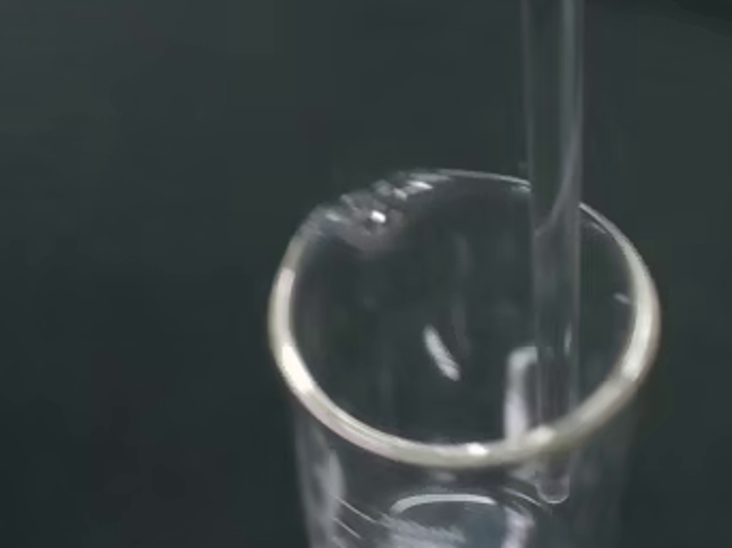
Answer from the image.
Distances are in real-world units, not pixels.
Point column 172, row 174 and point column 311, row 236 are 164 mm apart.
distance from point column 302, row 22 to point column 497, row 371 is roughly 209 mm
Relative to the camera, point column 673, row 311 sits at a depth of 351 mm.
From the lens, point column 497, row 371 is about 276 mm away.
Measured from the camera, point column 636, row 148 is 395 mm away.
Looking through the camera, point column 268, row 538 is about 310 mm away.
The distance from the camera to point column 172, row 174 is 399 mm.
